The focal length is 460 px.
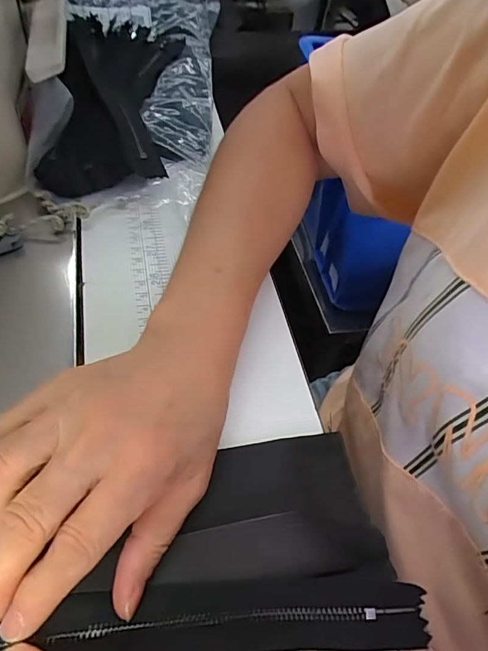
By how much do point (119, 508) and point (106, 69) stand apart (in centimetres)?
35.7

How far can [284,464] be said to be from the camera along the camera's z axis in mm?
223

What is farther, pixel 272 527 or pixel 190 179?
pixel 190 179

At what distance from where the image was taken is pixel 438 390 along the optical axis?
0.702ft

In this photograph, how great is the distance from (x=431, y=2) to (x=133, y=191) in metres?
0.206

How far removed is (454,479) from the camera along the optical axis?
8.50 inches

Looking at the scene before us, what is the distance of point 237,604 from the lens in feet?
0.596

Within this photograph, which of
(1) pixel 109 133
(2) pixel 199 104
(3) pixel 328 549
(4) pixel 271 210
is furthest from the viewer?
(2) pixel 199 104

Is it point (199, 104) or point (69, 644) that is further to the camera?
point (199, 104)

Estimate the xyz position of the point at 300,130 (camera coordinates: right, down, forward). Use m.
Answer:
(0.036, -0.125, 0.301)

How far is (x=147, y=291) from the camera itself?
0.931 feet

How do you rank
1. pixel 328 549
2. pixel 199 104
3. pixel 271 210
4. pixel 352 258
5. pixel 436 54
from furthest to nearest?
pixel 352 258
pixel 199 104
pixel 271 210
pixel 436 54
pixel 328 549

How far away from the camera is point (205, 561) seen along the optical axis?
190 mm

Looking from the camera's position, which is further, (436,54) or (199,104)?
(199,104)

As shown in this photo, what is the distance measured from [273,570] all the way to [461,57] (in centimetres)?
25.5

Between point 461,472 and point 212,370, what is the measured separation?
12.1 centimetres

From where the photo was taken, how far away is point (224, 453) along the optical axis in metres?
0.223

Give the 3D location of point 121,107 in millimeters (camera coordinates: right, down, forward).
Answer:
(-92, -164, 351)

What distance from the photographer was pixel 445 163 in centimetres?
25.9

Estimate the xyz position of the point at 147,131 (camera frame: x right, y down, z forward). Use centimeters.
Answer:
(-7.3, -14.7, 35.3)

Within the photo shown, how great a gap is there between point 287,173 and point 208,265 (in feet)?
0.312

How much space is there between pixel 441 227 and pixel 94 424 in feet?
0.708

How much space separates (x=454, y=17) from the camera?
233 mm
